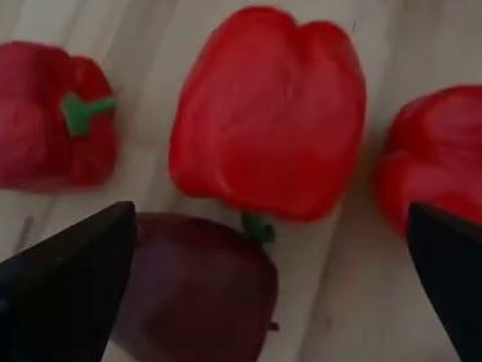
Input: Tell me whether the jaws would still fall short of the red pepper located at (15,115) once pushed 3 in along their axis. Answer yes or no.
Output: no
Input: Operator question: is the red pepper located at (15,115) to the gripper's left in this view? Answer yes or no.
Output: yes
